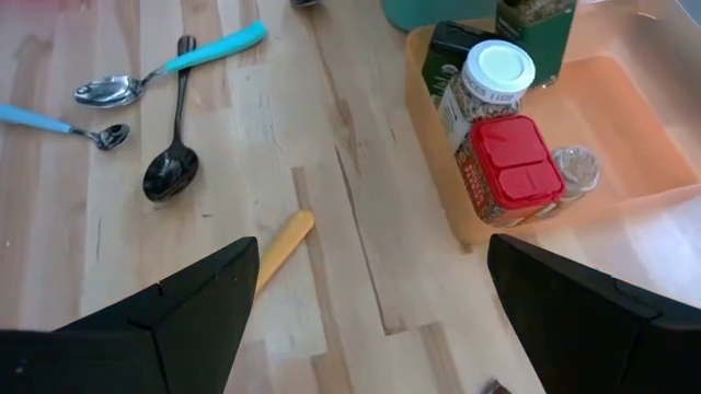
Would the white-lidded jar at x=493, y=92 remain out ahead of the end effector after it moves 20cm forward?
Answer:
nope
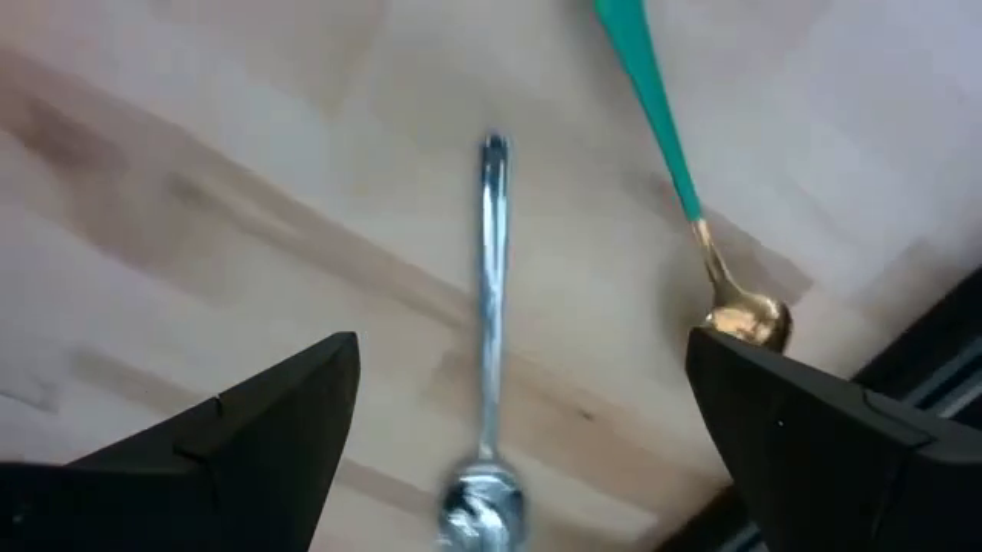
Would the silver spoon at x=490, y=321 remain out ahead of the end effector after it moves 4cm forward?
Answer:
yep
